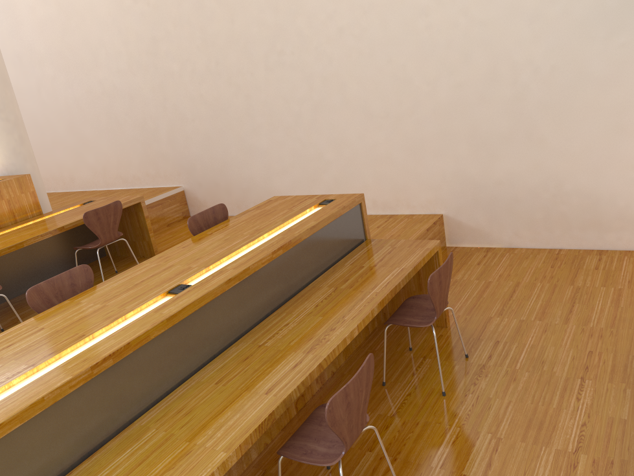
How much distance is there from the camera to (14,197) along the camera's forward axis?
16.7 feet

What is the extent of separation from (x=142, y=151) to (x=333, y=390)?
15.2ft

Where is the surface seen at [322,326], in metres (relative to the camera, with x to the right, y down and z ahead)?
(0.03, 0.43, 2.79)

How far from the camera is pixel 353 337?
272 centimetres

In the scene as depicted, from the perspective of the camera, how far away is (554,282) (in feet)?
13.7

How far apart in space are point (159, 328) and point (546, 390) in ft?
6.55

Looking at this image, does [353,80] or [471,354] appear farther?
[353,80]

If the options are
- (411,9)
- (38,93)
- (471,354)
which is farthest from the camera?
(38,93)

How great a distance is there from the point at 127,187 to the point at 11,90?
2004mm

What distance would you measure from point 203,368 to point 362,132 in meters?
3.28

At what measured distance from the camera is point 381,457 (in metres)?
2.73

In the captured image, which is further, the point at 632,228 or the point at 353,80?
the point at 353,80

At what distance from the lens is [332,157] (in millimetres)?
5591

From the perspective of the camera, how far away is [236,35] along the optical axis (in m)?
5.67

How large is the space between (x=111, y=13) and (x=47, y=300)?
4599 millimetres

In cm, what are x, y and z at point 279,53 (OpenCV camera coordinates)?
(-36, -177, 550)

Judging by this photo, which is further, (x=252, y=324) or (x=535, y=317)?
(x=535, y=317)

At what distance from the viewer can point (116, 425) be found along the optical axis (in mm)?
2236

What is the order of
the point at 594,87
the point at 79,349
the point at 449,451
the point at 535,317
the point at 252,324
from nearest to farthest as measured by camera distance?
the point at 79,349, the point at 449,451, the point at 252,324, the point at 535,317, the point at 594,87

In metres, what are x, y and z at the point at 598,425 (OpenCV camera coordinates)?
(1.31, 0.88, 2.68)

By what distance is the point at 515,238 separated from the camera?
494 cm

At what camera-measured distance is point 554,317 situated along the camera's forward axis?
12.1 feet

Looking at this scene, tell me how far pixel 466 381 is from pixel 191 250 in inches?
67.8
